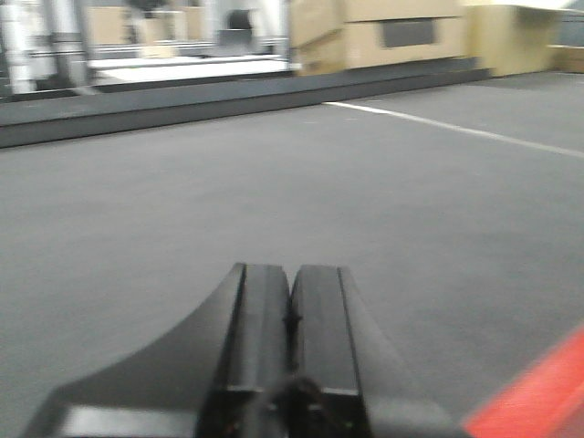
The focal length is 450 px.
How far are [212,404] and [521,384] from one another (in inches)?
11.03

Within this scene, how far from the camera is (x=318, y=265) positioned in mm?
116

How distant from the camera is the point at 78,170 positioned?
739 mm

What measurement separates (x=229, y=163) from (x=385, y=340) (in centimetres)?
66.9

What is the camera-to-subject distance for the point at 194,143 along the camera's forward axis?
0.866 m

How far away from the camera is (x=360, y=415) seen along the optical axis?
68mm

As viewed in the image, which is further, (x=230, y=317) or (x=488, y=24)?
(x=488, y=24)

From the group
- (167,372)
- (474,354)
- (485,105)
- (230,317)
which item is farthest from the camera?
(485,105)

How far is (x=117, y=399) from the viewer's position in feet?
0.210

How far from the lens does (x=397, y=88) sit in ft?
4.499

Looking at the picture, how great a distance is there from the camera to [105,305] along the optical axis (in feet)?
1.229

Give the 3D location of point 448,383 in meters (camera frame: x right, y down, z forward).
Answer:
(0.104, 0.118, 0.286)

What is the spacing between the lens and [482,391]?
0.279 m

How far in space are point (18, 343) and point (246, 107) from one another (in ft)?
2.844

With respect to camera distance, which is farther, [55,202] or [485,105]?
[485,105]

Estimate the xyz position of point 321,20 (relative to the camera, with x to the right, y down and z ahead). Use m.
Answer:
(0.110, -0.502, 1.281)

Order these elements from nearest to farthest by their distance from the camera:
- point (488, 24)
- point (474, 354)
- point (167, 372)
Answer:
1. point (167, 372)
2. point (474, 354)
3. point (488, 24)

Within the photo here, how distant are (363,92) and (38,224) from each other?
987 mm

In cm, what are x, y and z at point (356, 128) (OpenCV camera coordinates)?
(15.7, -14.8, 96.0)

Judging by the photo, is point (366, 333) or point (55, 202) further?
point (55, 202)

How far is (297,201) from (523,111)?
78.3 centimetres

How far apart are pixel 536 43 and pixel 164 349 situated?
6.529 ft

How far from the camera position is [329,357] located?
8.3 cm
